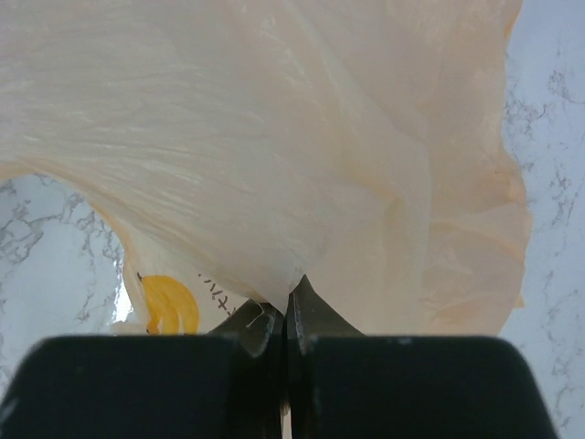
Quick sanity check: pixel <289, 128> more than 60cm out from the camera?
No
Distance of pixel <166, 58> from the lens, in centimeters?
Its depth is about 23.3cm.
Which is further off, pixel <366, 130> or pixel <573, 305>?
Pixel <573, 305> sits farther back.
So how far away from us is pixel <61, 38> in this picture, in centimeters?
Looks like 22.3cm.
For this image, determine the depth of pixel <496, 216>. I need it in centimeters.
Depth: 29.8cm.
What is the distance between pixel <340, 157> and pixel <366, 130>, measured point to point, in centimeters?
Close to 2.9cm.
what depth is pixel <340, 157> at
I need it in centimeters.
Roughly 25.8cm.
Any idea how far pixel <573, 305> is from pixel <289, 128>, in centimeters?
My estimate is 31.5cm.
